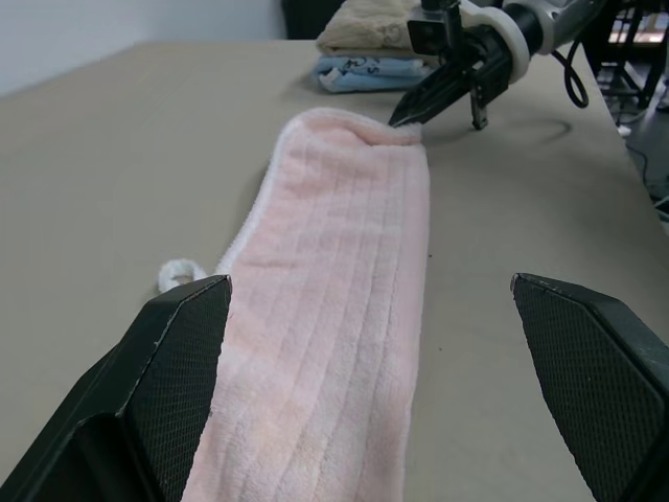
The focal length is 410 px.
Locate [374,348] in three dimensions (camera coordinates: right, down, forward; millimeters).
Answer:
(18, 42, 182)

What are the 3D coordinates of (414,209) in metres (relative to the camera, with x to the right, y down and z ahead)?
(0.053, -0.030, 0.272)

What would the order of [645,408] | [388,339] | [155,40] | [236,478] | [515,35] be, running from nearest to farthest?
[645,408] → [236,478] → [388,339] → [515,35] → [155,40]

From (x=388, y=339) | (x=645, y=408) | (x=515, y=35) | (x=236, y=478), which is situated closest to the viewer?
(x=645, y=408)

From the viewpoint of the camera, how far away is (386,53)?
0.48m

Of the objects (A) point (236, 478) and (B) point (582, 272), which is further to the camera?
(B) point (582, 272)

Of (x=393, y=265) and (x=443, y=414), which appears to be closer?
(x=443, y=414)

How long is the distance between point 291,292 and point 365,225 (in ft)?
0.23

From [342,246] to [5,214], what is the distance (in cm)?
27.4

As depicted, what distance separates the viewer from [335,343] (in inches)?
7.25

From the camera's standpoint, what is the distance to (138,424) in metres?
0.06

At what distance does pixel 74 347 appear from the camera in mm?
207

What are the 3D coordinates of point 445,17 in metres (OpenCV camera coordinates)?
(0.088, -0.187, 0.320)

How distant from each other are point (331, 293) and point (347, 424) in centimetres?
6.8

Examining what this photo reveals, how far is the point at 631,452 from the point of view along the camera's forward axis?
0.06 m

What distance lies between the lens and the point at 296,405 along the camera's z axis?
0.16 m

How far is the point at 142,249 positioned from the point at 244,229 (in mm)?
71

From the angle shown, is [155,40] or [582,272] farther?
[155,40]

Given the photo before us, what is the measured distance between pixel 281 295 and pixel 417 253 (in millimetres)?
82

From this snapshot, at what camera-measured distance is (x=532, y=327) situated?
0.308 feet

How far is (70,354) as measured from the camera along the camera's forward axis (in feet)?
0.67

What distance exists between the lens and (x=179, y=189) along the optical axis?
0.33 metres

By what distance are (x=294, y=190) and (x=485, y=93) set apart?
0.18m
